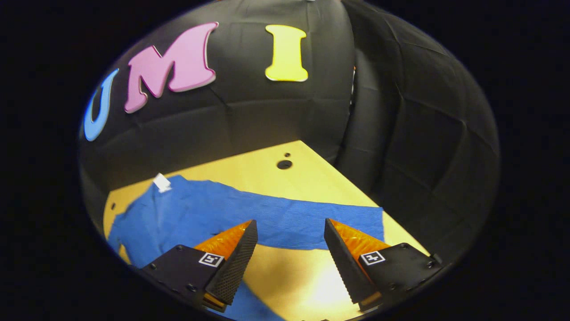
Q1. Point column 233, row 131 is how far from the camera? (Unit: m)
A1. 0.484

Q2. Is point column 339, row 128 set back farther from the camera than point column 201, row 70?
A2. yes

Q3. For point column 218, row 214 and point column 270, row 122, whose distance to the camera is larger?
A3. point column 270, row 122

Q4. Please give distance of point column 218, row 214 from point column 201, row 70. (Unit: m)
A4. 0.476

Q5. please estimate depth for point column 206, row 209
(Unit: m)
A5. 0.302

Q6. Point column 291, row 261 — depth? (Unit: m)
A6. 0.195

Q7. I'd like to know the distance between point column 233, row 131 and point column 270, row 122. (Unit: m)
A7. 0.149

